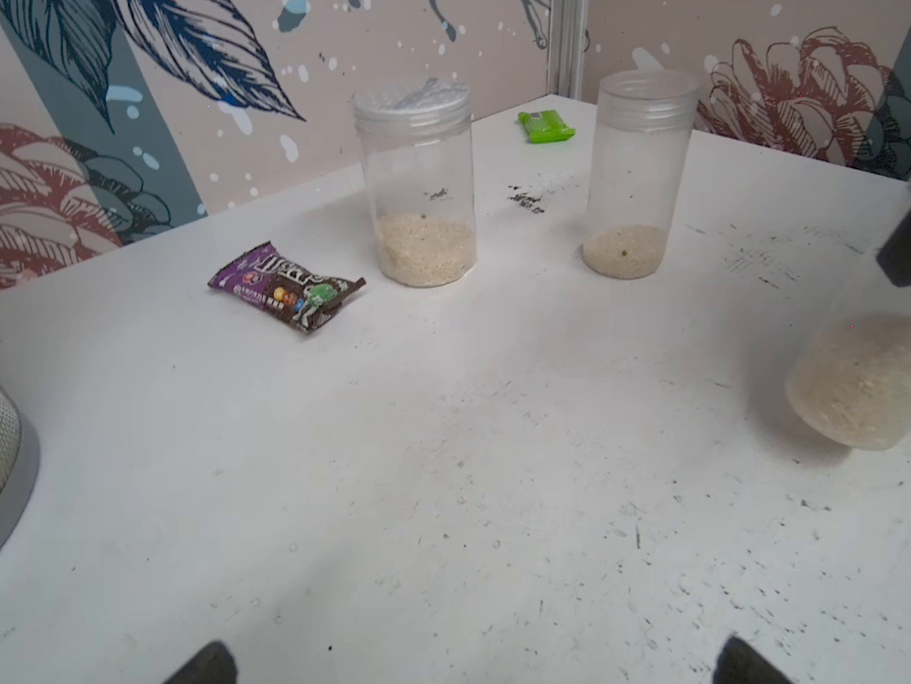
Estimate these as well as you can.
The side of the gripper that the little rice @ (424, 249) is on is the left.
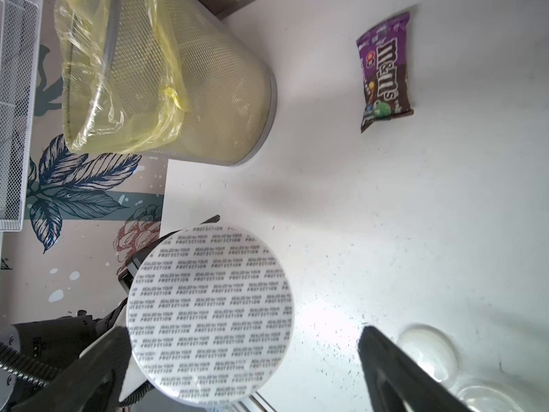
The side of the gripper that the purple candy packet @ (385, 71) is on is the right.
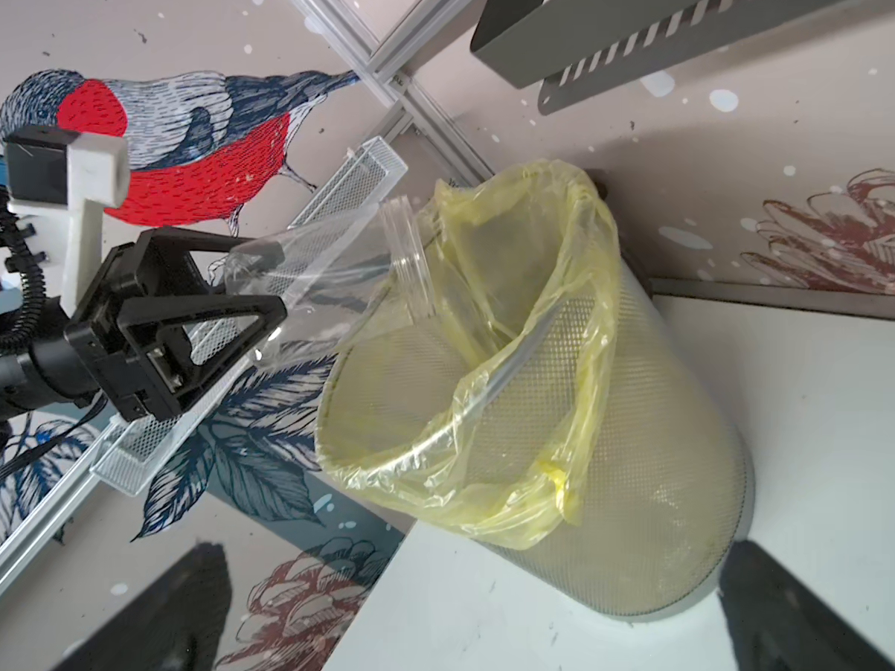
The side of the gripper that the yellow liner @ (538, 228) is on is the right.
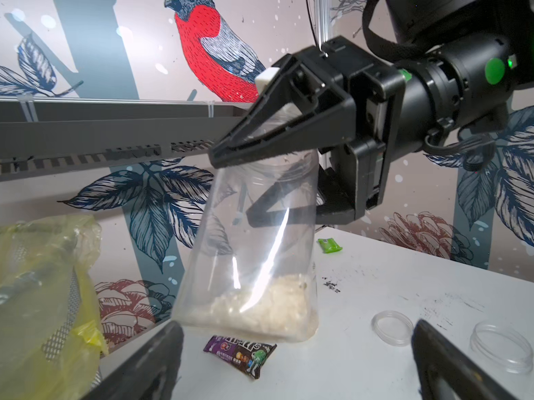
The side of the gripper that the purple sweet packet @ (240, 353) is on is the left.
